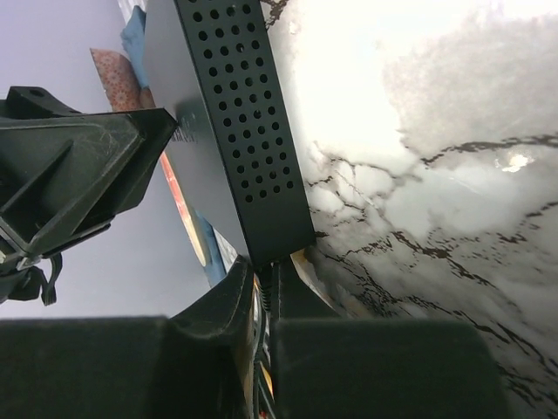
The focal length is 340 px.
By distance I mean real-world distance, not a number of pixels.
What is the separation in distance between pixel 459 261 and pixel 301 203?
2.43 inches

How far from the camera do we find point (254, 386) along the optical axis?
0.286ft

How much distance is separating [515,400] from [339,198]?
0.194 feet

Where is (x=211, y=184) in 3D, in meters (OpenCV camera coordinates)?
(-0.027, -0.010, 0.135)

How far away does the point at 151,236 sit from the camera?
0.659m

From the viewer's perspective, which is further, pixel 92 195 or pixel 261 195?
pixel 92 195

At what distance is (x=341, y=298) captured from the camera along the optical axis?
0.122 meters

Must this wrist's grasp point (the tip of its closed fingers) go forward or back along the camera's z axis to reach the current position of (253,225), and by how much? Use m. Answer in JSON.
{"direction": "back", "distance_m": 0.035}

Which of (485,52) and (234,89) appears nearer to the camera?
(485,52)

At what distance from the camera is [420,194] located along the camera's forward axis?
0.068 meters

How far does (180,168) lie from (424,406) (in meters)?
0.207

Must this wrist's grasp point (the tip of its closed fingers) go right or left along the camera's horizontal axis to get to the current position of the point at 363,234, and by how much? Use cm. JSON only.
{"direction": "right", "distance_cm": 2.8}

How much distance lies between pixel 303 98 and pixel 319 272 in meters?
0.067

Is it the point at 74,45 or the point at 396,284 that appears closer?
the point at 396,284

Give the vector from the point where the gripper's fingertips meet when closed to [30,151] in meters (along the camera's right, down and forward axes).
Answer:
(-0.115, -0.048, 0.014)

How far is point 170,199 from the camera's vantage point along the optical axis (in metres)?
0.651

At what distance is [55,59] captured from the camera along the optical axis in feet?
1.688

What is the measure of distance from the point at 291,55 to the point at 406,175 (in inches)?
1.96

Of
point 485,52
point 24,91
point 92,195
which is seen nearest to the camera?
point 485,52

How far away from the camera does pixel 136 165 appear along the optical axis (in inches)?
7.52

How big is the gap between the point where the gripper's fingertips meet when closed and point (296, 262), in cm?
1.4

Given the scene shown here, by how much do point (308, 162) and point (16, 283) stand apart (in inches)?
9.55

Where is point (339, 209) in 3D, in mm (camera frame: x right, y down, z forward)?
(17, -1, 100)

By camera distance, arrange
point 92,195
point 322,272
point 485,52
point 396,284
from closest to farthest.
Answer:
1. point 485,52
2. point 396,284
3. point 322,272
4. point 92,195

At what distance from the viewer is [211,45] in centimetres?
9.8

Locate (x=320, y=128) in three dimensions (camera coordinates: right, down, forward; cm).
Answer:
(1.1, -2.3, 9.5)

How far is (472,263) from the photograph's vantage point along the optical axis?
0.062 meters
